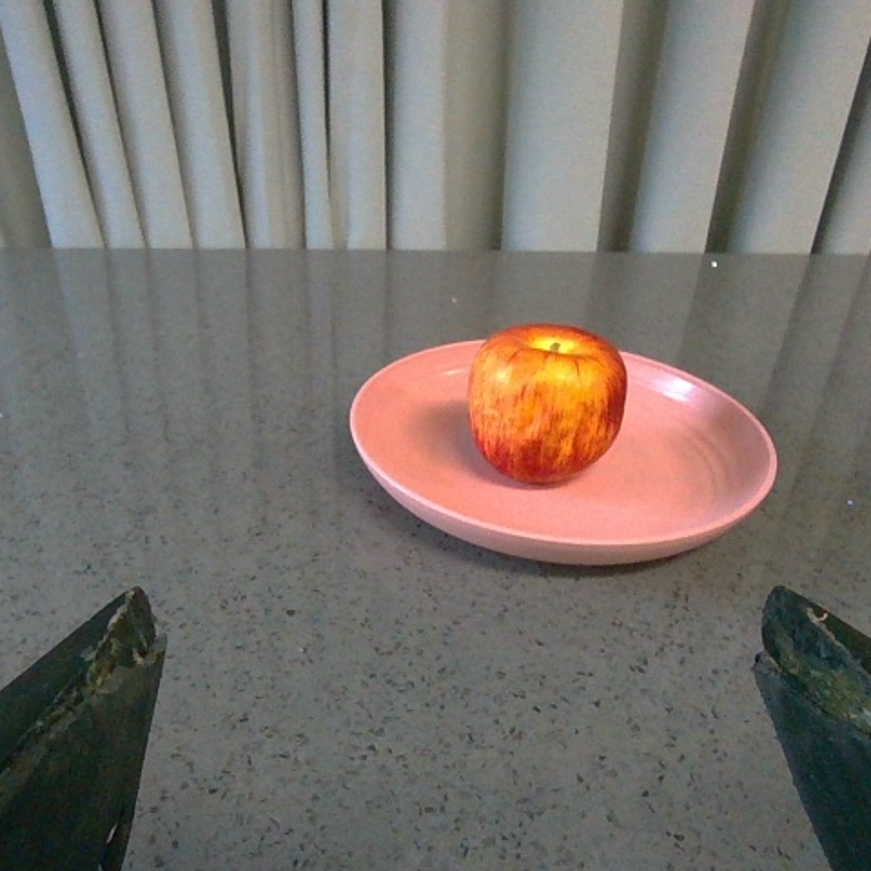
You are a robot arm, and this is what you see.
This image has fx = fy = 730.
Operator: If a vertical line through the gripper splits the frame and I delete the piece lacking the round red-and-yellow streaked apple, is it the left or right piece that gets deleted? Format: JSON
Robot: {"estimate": "left"}
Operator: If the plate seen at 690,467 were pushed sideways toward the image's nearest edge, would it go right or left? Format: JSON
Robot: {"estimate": "right"}
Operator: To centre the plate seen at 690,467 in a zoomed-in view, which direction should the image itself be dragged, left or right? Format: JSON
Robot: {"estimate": "left"}
